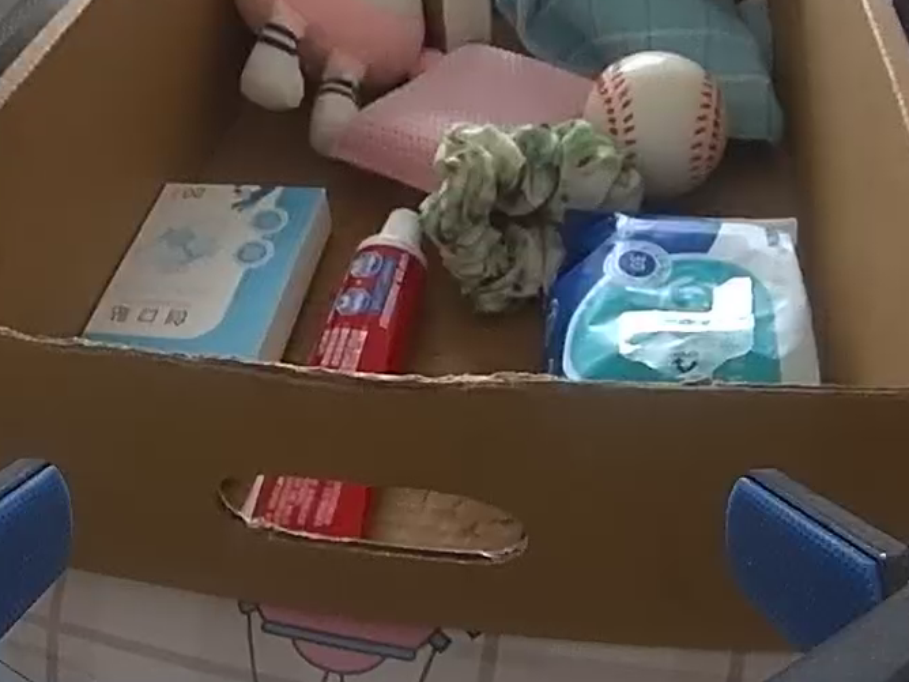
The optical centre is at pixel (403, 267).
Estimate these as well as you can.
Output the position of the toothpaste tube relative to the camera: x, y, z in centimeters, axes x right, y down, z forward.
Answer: -1.1, 2.1, 35.1
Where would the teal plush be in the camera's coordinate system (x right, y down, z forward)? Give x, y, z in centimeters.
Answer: 9.7, -10.5, 46.0
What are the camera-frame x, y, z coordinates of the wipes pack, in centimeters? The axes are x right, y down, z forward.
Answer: 8.0, 1.9, 28.5
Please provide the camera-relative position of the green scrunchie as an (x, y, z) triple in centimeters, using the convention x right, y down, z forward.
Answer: 3.9, -1.2, 36.2
